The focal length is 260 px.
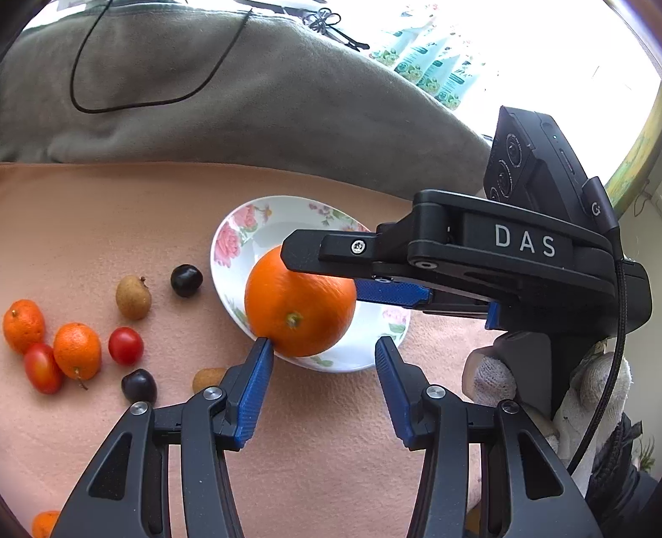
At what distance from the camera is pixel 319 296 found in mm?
117

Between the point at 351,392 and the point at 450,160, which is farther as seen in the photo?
the point at 450,160

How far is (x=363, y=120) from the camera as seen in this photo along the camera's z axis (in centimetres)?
27.7

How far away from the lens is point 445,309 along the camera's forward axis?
158mm

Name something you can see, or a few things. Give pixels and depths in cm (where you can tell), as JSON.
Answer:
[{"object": "grey cushion", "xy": [246, 92], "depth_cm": 20.0}, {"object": "black cable", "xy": [91, 110]}, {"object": "plate", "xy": [242, 236], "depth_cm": 21.0}, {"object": "orange", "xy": [300, 304], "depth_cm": 11.4}, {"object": "peach cloth", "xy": [77, 223]}]

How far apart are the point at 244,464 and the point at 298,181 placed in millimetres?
306

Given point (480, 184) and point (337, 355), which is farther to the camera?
point (480, 184)

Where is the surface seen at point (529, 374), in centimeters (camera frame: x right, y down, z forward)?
(8.7, 4.5, 8.1)

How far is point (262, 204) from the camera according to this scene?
23.4cm

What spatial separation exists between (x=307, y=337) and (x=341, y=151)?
27.0 centimetres

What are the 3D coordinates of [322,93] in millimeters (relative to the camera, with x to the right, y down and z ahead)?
(-8, -187, 230)

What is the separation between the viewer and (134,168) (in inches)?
8.45

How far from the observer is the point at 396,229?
0.078m

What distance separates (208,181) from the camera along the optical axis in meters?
0.253

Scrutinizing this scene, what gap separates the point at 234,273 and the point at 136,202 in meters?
0.138

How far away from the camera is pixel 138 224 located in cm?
18.6

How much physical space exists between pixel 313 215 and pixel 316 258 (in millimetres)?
172

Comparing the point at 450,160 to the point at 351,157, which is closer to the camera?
the point at 351,157
